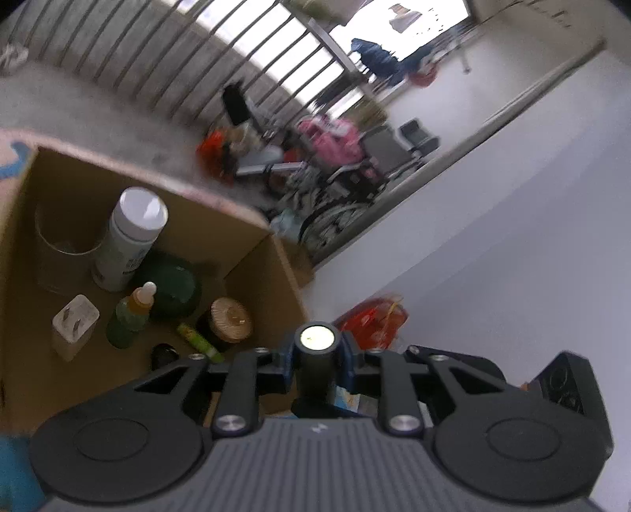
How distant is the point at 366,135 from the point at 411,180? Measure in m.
0.63 meters
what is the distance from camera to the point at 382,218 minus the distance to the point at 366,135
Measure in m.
-0.38 meters
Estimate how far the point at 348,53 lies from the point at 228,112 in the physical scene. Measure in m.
1.06 meters
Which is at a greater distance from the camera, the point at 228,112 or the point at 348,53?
the point at 348,53
